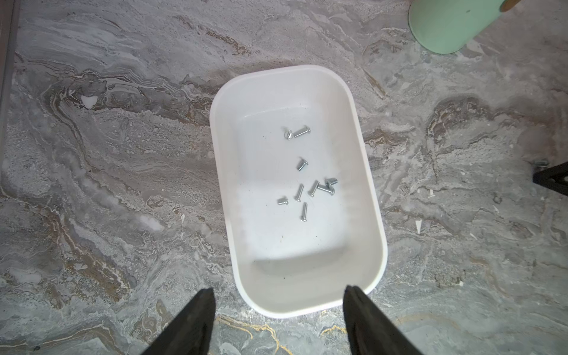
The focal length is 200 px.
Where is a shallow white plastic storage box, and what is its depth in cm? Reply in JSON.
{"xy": [296, 260], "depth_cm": 25.9}
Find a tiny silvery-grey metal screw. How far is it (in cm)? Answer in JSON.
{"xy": [300, 132], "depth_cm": 27.8}
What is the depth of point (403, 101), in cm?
29.7
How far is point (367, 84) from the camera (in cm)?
29.6
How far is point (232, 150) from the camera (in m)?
0.267
